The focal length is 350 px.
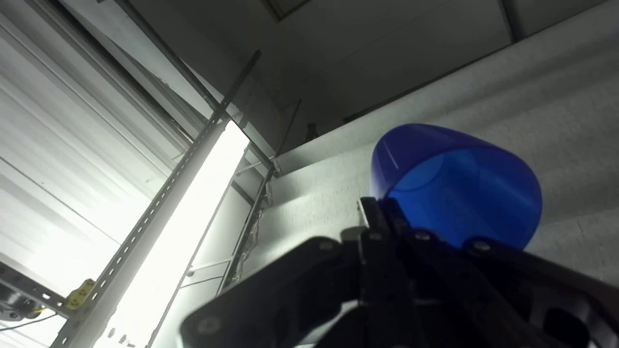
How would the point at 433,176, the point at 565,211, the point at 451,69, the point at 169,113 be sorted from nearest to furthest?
the point at 433,176, the point at 565,211, the point at 169,113, the point at 451,69

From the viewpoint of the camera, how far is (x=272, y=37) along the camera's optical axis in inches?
120.26

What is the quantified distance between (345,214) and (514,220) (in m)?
1.34

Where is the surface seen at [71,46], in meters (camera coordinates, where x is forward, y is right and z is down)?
(2.184, -1.475, -0.791)

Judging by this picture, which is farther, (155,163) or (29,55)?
(155,163)

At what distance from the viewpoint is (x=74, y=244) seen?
6.211 ft

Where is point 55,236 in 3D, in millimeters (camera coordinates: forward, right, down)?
(1829, -1315, 318)

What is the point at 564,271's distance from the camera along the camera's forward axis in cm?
10.6

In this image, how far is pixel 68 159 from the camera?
199.2cm

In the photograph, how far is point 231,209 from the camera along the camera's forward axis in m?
2.30

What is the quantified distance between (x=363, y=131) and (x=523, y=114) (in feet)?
2.54

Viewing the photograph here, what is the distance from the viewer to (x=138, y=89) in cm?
245.7

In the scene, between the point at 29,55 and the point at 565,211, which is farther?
the point at 29,55

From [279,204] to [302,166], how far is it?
29.1 cm

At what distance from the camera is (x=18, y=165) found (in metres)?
1.77

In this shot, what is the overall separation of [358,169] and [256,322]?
1579mm

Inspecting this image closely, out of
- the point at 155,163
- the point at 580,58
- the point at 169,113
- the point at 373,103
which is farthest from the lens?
the point at 373,103

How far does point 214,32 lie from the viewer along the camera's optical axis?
2.92m

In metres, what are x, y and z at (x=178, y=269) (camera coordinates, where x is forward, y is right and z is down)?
(1.194, -0.446, 0.318)

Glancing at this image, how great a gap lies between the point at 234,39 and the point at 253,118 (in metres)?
1.00

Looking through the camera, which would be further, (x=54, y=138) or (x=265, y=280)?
(x=54, y=138)

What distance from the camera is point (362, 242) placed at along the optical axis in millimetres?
124

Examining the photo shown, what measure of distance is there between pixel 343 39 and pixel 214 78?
1118 millimetres
